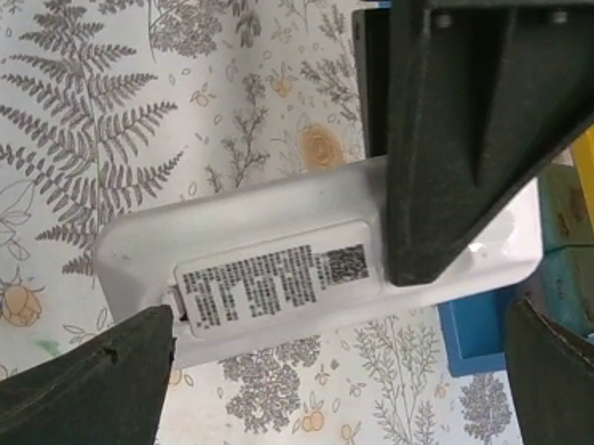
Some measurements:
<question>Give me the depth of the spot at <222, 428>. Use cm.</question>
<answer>32.9</answer>
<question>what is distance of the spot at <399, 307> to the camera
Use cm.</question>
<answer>18.8</answer>
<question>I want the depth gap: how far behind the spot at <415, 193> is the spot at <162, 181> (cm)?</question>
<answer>18.5</answer>
